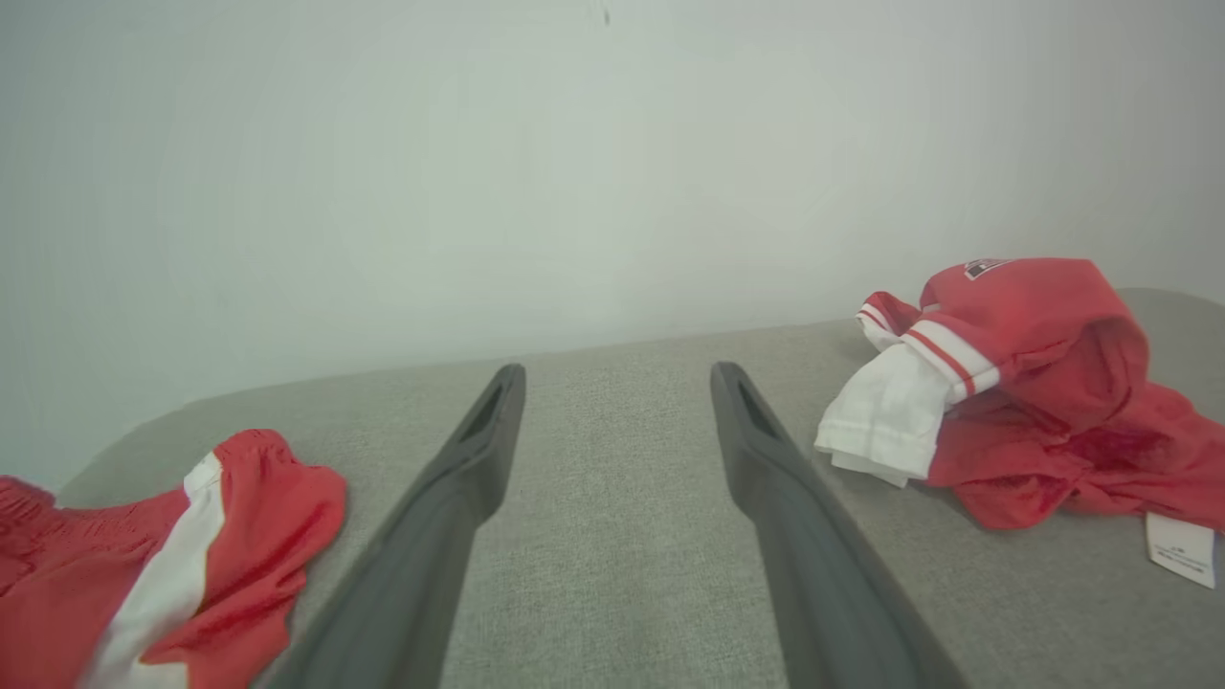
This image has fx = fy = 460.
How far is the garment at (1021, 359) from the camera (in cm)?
23.4
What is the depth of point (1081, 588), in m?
0.198
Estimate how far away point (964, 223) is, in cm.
54.4
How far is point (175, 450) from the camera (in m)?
0.313
